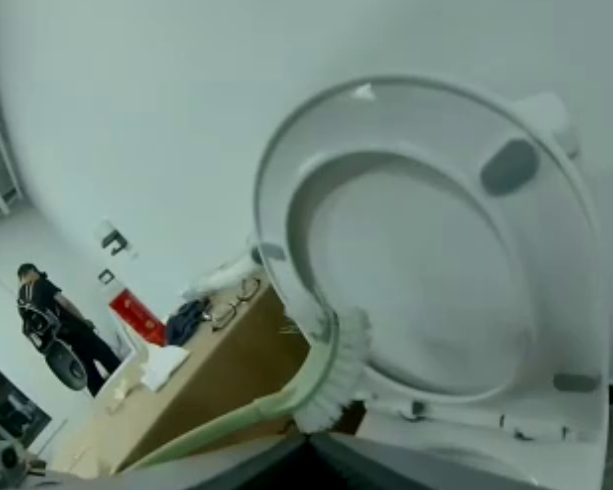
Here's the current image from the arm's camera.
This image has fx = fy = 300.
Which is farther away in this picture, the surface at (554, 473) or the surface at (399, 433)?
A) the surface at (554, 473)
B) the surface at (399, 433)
B)
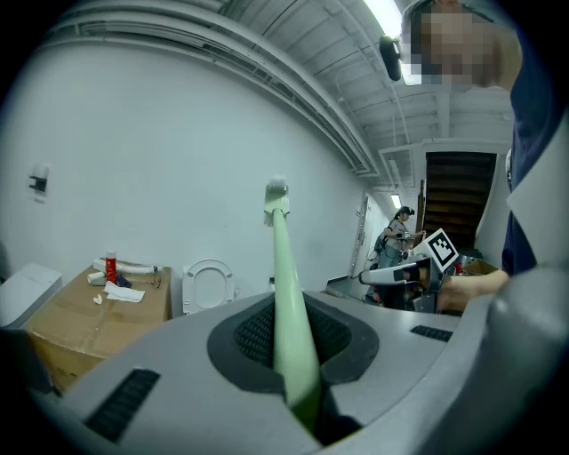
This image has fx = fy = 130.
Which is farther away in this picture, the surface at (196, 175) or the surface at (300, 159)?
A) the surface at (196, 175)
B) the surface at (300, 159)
B)
